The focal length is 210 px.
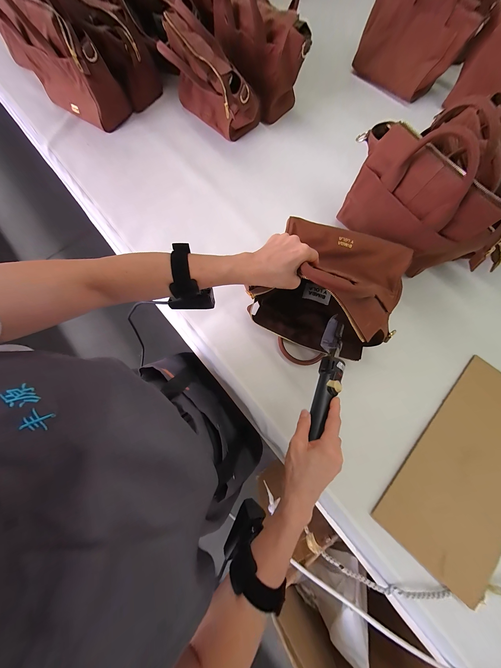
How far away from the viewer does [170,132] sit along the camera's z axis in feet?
2.108

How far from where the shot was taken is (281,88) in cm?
59.3

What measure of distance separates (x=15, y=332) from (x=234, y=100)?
688mm

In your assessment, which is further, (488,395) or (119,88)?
(119,88)

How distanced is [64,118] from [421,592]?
1.507 meters

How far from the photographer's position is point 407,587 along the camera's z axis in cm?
36.0

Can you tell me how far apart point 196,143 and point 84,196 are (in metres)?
0.352

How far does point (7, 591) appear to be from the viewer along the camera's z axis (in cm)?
10.0

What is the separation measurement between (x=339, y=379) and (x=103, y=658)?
0.329 metres

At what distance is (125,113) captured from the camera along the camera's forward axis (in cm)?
66.1

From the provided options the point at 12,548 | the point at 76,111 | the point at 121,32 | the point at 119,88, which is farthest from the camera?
the point at 76,111

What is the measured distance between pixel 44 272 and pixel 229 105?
1.992 feet

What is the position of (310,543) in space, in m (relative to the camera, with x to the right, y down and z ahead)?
(0.112, 0.391, 0.397)

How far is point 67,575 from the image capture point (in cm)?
12.3

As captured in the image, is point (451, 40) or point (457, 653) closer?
point (457, 653)

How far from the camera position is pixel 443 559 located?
0.356 meters

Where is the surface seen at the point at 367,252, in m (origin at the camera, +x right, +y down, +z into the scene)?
(0.219, -0.153, 0.397)

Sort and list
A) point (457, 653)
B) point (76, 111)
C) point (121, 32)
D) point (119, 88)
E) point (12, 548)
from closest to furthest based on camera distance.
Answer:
point (12, 548) → point (457, 653) → point (121, 32) → point (119, 88) → point (76, 111)

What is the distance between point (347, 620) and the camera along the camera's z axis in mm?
501

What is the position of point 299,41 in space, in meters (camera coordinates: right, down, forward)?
(0.119, -0.706, 0.514)

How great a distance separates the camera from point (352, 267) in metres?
0.406

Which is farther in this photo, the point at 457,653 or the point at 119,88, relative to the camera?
the point at 119,88

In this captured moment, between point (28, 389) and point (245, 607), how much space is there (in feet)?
1.023
